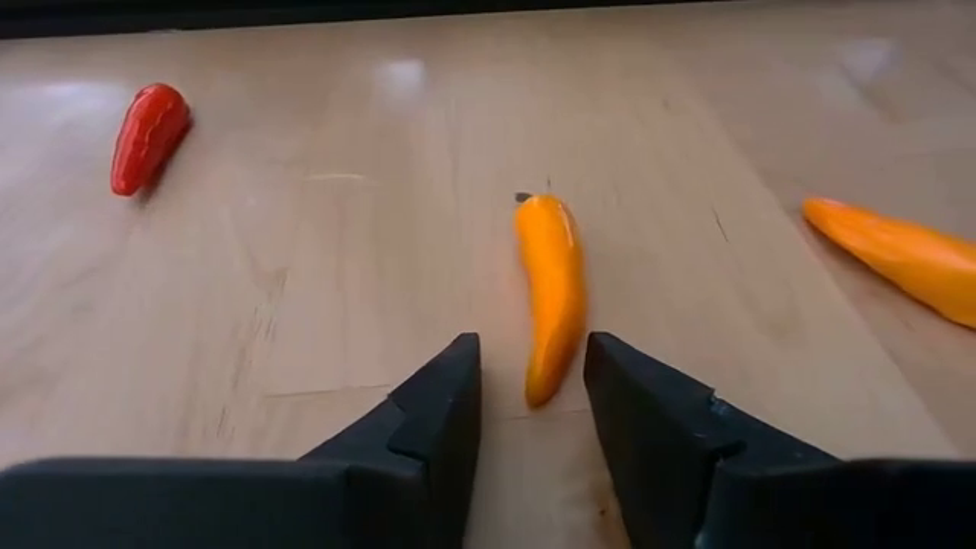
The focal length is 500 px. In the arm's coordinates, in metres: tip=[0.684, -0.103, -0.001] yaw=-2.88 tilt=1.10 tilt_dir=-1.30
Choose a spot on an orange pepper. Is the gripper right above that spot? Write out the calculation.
Orange pepper: at (917, 256)
Spot straight below the gripper: (537, 365)
Offset right in the picture ≈ 0.095 m
Offset up in the picture ≈ 0.025 m
Picture right, in the arm's axes = (cos(yaw), sin(yaw)) = (cos(-2.88), sin(-2.88)) = (-0.966, -0.259)
Picture up, in the arm's axes = (-sin(yaw), cos(yaw)) = (0.259, -0.966)
Move = offset right × picture right + offset up × picture up = 0.095 × (-0.966, -0.259) + 0.025 × (0.259, -0.966) = (-0.085, -0.049) m
New position = tip + move = (0.684, -0.103) + (-0.085, -0.049) = (0.599, -0.152) m
Distance to move = √((-0.085)² + (-0.049)²) = 0.098 m
Lined up (within 0.02 m)? 0.098 ≥ 0.02, so no
